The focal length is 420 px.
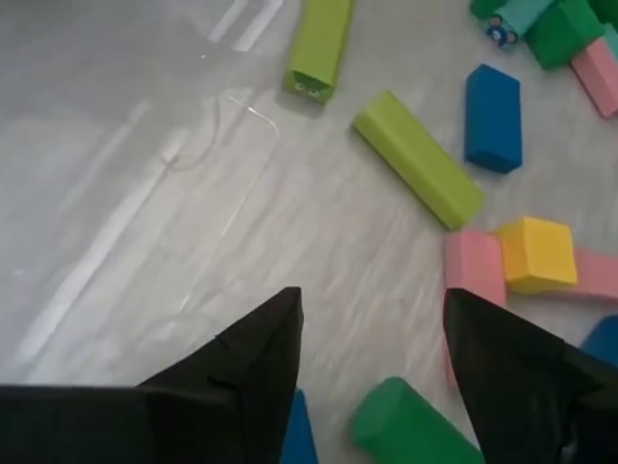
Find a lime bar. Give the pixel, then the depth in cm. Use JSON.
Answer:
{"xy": [417, 157], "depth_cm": 20.5}

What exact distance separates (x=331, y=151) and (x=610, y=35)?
0.250 metres

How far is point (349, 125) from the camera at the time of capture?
216mm

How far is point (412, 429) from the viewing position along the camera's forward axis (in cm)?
15.3

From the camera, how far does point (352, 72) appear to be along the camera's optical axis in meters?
0.228

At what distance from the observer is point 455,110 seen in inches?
9.64

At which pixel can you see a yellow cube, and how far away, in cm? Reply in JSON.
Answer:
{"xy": [537, 253], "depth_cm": 18.7}

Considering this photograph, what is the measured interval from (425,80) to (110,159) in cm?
17.7

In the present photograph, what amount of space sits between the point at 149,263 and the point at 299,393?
0.249ft

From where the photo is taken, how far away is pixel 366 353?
18.1 cm

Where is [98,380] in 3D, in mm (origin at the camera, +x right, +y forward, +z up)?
(-74, 147, -52)

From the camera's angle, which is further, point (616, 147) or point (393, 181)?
point (616, 147)

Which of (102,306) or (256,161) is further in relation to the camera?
(256,161)

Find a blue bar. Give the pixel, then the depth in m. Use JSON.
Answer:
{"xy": [492, 116], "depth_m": 0.228}

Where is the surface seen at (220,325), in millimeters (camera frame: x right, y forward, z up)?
(-35, 166, -37)

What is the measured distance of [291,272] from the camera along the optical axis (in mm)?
182

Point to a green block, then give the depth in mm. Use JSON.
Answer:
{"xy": [408, 425], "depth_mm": 153}

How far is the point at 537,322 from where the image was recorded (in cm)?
21.5

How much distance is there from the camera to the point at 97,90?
17.9 cm

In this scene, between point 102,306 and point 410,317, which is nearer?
point 102,306

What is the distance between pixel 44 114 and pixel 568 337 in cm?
27.1
